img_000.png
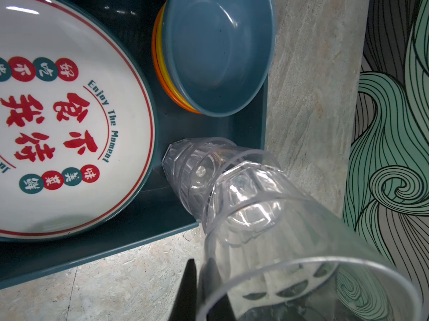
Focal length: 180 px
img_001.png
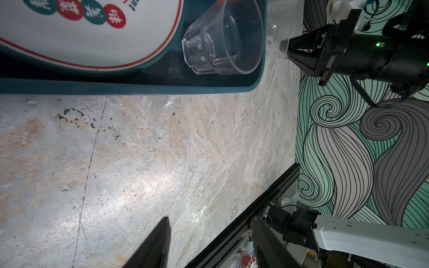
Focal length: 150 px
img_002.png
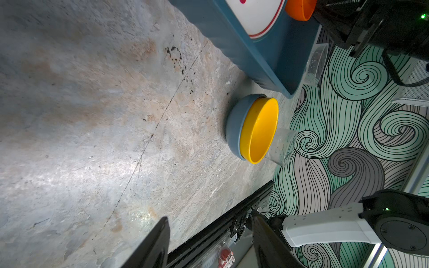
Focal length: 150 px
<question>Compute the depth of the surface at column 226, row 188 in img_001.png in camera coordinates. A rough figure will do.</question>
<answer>34 cm</answer>
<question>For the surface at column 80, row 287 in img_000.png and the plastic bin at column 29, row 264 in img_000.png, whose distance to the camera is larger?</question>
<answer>the surface at column 80, row 287 in img_000.png</answer>
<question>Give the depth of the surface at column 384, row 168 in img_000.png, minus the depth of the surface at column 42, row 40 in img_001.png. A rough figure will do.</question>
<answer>41 cm</answer>
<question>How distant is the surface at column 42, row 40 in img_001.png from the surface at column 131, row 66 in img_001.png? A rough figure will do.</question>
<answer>6 cm</answer>
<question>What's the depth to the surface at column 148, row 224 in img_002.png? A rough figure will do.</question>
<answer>21 cm</answer>
